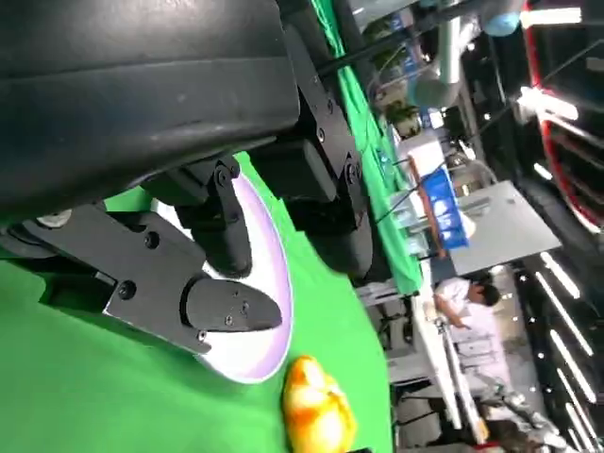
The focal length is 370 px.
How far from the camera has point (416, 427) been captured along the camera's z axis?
131.60 inches

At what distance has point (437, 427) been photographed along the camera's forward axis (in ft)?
10.72

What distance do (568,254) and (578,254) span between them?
4.31 inches

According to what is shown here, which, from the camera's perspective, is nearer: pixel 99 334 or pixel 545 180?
pixel 99 334

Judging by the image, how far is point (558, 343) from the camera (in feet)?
14.56

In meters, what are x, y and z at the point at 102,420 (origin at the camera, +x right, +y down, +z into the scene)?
(-0.105, 0.100, 0.189)

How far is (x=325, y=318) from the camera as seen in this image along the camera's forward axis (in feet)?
1.75

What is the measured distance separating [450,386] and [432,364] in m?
0.27

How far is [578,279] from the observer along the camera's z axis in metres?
4.36

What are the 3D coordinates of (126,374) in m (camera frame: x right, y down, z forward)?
(-0.103, 0.084, 0.211)

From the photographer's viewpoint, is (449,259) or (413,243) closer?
(413,243)

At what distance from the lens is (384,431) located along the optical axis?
2.001ft

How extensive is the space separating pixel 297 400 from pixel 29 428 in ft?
0.75

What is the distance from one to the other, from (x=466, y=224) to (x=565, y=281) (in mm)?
4354

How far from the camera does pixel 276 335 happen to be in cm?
35.6

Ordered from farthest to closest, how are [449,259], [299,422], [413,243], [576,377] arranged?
1. [576,377]
2. [449,259]
3. [413,243]
4. [299,422]

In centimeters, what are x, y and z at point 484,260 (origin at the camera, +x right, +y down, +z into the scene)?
(64.4, 12.1, 134.3)

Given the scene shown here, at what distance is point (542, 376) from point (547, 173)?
272.7cm

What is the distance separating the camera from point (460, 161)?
5.09 m

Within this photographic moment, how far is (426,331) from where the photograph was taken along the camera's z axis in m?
1.19

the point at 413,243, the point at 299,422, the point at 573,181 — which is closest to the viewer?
the point at 299,422

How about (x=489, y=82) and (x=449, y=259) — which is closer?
(x=449, y=259)

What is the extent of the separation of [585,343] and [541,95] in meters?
3.20
